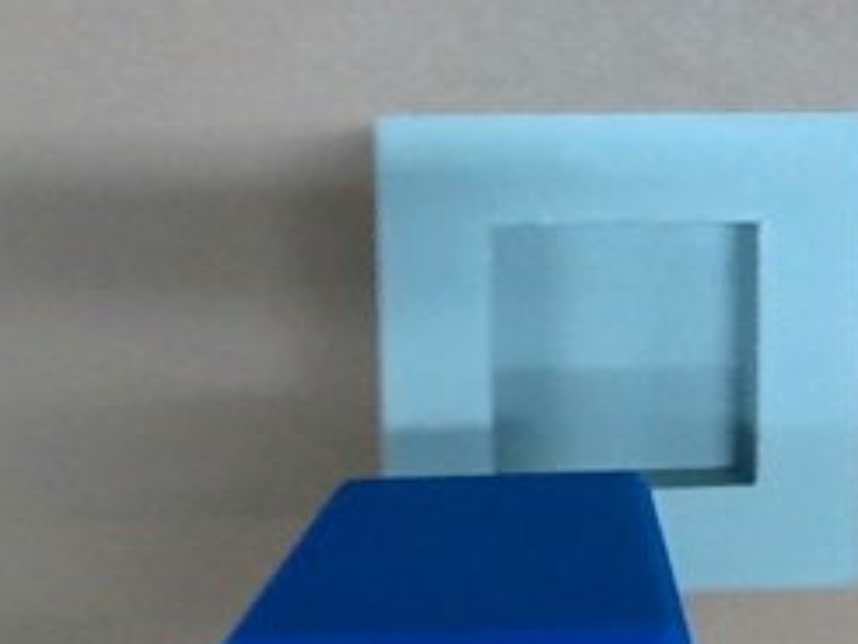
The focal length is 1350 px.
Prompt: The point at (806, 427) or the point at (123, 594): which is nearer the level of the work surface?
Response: The point at (123, 594).

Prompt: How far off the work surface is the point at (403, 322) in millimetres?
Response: 80 mm.

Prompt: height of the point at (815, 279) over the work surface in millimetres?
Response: 79 mm.

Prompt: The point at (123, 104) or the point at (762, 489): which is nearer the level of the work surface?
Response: The point at (123, 104).

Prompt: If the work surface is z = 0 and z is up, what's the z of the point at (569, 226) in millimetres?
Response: 74 mm.

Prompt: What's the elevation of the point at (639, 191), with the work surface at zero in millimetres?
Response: 80 mm.

